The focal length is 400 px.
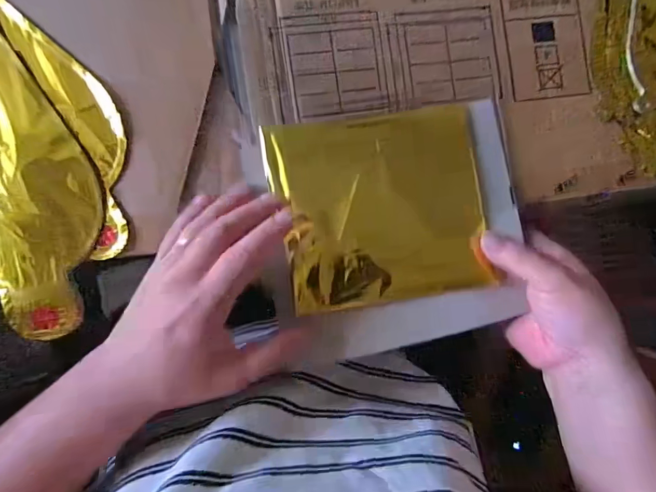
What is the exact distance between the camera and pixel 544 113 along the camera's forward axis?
1.032 feet

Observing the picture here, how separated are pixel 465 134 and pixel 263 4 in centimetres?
17.7

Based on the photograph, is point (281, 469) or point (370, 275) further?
point (370, 275)

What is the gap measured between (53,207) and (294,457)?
22.4 cm

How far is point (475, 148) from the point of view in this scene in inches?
11.91

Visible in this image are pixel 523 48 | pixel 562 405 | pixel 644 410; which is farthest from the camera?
pixel 523 48

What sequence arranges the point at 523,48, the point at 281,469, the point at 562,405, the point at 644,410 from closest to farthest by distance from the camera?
the point at 281,469 < the point at 644,410 < the point at 562,405 < the point at 523,48

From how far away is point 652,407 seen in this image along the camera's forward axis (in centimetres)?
25.5

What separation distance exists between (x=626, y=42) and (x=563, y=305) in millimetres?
224

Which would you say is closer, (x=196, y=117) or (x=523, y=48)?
(x=196, y=117)

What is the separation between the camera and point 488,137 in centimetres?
30.6

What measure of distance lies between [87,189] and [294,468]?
0.222 metres

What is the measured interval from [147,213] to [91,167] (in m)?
0.048

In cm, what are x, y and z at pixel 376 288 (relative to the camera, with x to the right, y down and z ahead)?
(3.6, 3.2, 30.1)

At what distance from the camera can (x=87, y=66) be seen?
27.8 centimetres

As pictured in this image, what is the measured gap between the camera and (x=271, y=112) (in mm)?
294

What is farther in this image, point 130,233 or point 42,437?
point 130,233

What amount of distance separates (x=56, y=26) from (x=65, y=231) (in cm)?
14.0

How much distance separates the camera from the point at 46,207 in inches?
10.61

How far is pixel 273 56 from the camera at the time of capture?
29.6 centimetres

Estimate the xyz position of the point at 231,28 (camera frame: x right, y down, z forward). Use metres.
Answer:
(-0.070, -0.158, 0.294)

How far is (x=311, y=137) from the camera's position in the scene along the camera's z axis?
0.974 feet

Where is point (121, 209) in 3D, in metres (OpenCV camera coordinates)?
(-0.141, -0.025, 0.277)
